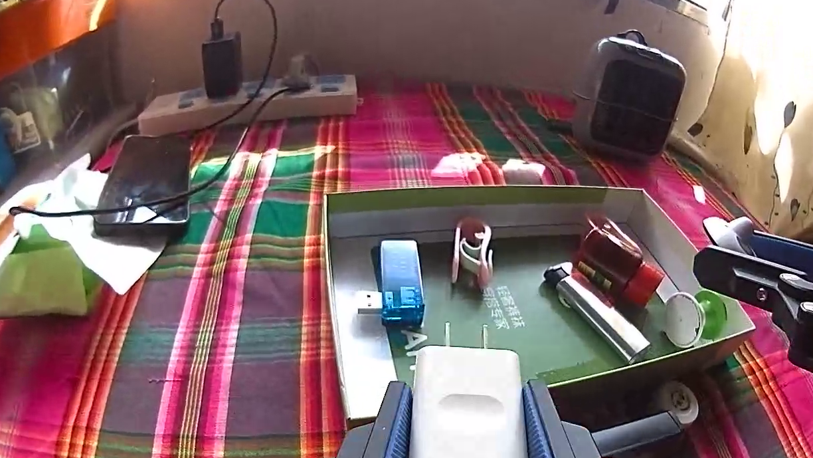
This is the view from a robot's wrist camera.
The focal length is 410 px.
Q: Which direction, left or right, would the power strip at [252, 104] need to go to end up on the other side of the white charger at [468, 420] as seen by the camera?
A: Right
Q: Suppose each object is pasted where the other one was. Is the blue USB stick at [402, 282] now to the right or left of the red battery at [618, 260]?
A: Right
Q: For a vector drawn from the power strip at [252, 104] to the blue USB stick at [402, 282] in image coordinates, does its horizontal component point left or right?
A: Right
